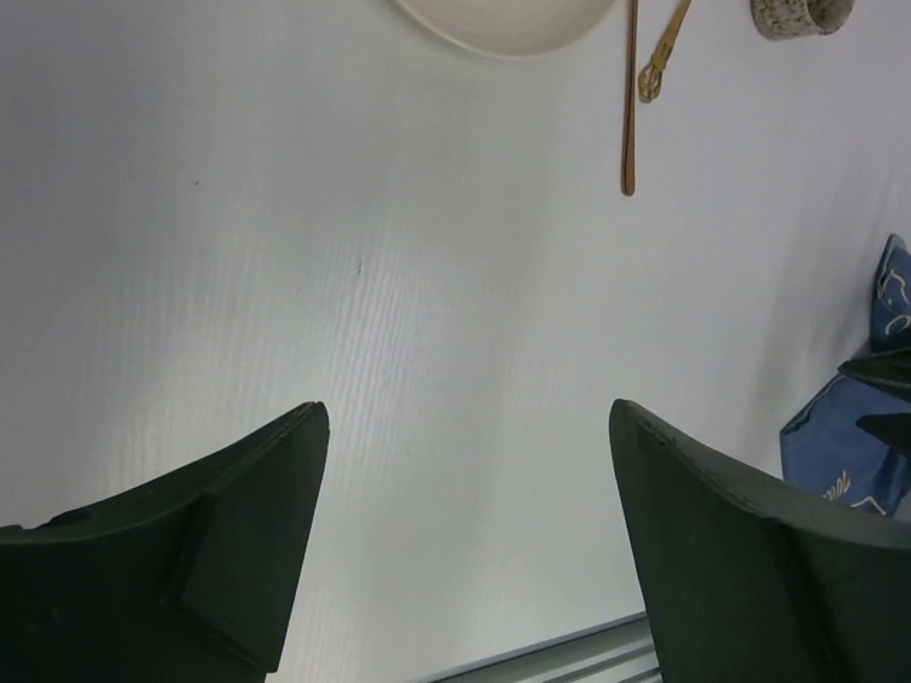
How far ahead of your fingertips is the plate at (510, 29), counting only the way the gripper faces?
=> About 10 in along the axis.
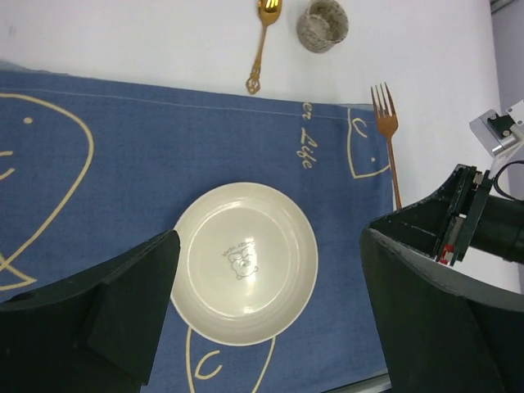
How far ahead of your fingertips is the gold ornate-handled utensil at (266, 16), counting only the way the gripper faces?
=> About 16 in along the axis.
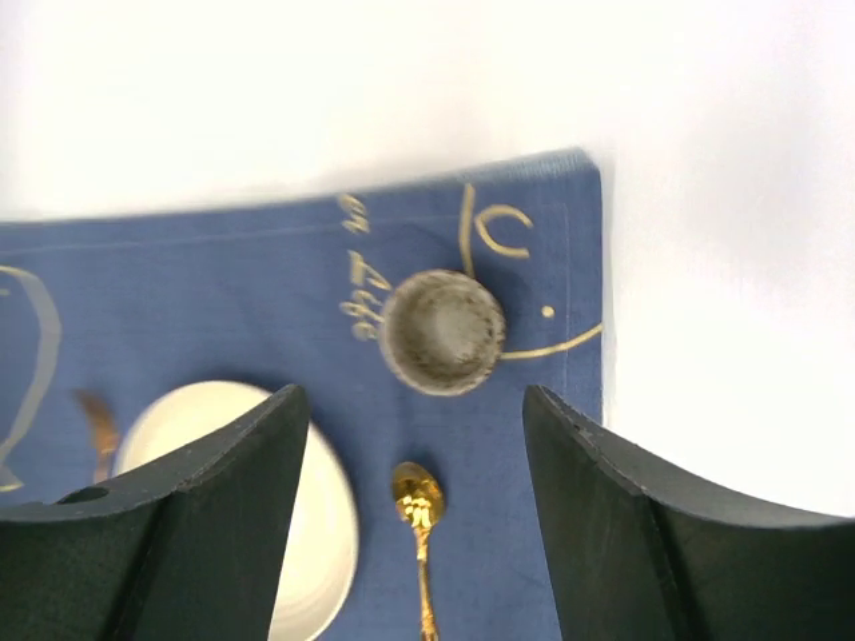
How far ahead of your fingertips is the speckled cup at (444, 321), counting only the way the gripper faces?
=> About 5 in along the axis.
